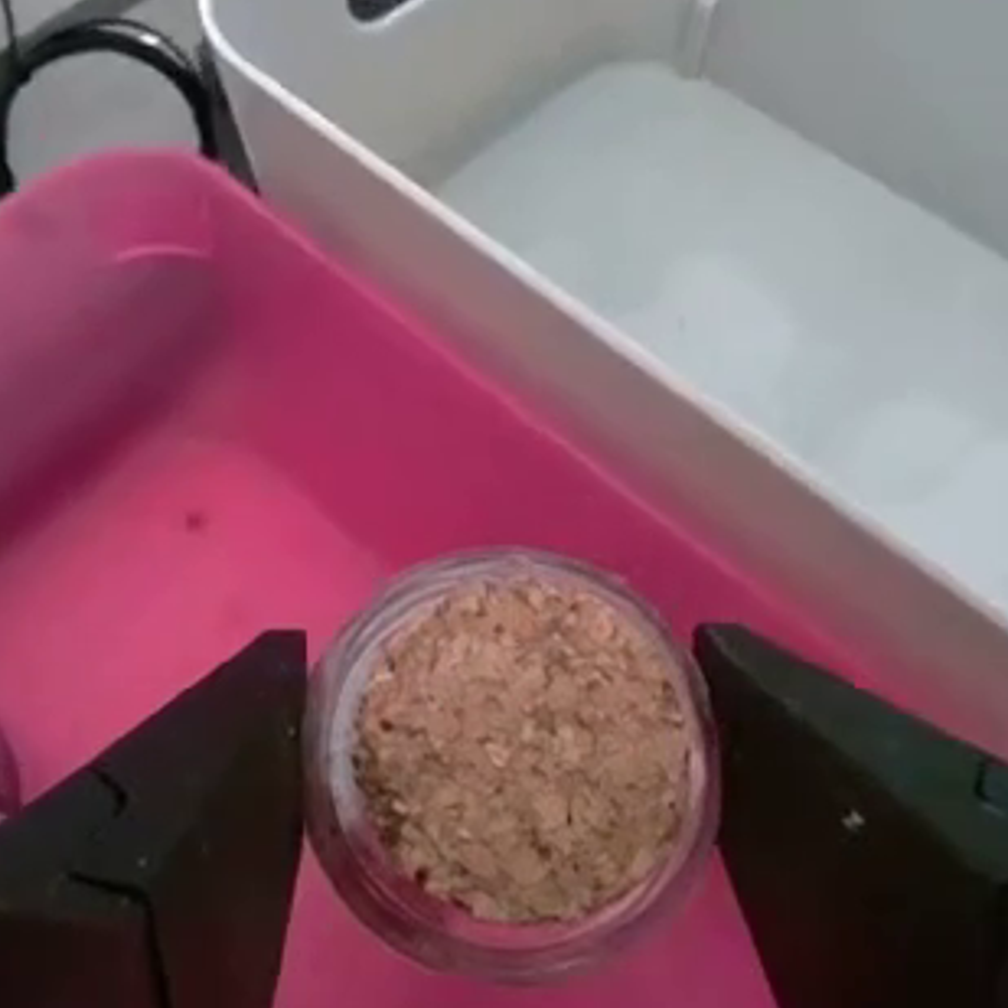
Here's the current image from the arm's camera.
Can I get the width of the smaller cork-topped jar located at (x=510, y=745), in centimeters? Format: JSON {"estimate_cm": 3.5}
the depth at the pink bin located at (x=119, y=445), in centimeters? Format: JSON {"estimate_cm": 20.0}
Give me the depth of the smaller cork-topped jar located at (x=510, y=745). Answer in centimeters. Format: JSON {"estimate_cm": 9.0}
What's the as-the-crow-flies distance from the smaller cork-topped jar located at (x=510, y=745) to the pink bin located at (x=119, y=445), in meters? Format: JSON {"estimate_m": 0.129}
